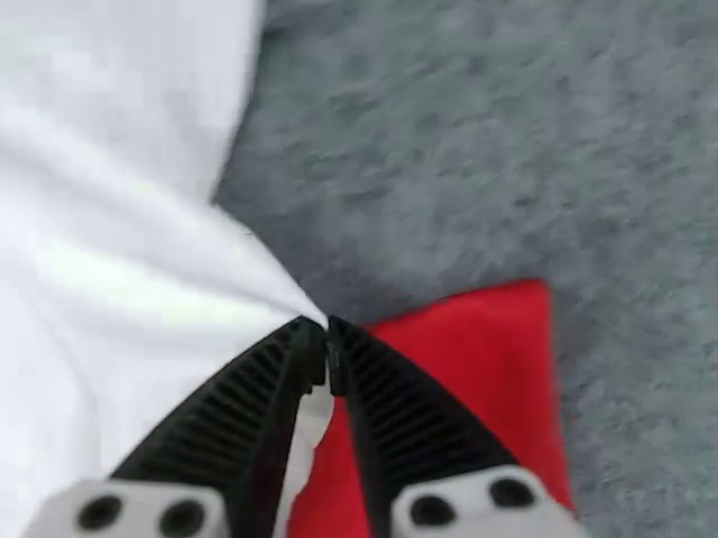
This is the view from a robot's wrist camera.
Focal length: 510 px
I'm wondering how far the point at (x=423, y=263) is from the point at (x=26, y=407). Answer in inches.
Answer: about 5.2 inches
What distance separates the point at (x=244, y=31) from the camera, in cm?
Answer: about 13.6 centimetres
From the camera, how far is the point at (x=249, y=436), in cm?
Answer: about 9.1 centimetres
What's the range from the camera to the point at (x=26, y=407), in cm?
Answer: about 15.8 centimetres
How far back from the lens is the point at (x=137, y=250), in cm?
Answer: about 14.1 centimetres
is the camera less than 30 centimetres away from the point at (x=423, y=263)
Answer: yes
